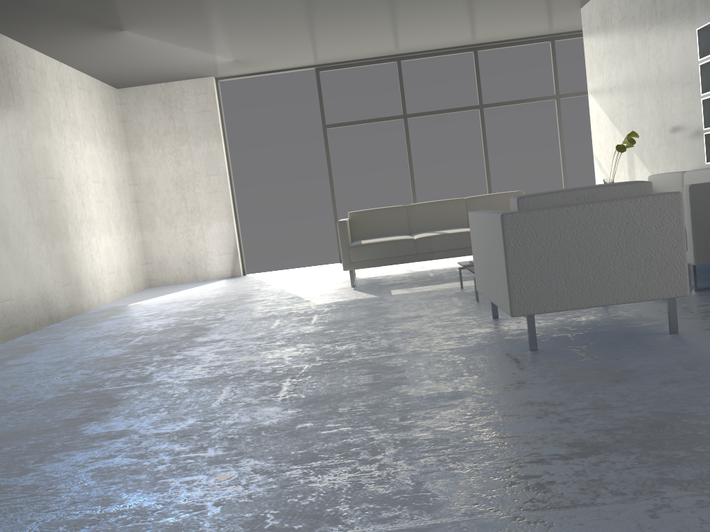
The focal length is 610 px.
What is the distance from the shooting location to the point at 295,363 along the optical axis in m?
2.90

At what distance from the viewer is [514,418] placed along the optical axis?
1866mm

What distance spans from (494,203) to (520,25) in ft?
8.08

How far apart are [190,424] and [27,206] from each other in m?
3.90

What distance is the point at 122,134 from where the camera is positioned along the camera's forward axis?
24.9ft

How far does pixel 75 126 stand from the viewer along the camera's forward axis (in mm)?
6339

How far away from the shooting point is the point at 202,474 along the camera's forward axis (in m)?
1.74

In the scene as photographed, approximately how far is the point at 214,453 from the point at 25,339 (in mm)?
3532

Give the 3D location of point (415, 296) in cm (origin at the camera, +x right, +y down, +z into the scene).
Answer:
(44, 22, 444)

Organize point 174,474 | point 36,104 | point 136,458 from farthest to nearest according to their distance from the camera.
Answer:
point 36,104 > point 136,458 > point 174,474

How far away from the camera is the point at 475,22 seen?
21.7 feet

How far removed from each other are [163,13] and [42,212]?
6.71 feet

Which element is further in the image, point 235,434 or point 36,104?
point 36,104

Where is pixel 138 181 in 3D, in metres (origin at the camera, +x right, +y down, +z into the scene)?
(-2.71, -1.06, 7.70)

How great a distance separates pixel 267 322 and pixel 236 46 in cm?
355

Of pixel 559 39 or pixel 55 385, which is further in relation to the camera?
pixel 559 39

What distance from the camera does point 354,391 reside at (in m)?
2.34

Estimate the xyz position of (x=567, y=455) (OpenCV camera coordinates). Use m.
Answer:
(0.54, 0.48, 1.57)

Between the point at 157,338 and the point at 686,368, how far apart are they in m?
3.12

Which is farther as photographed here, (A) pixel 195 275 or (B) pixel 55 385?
(A) pixel 195 275

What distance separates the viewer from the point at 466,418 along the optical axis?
6.29 ft

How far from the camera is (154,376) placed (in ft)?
9.83

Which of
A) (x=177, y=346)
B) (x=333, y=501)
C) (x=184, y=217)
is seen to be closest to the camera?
(x=333, y=501)
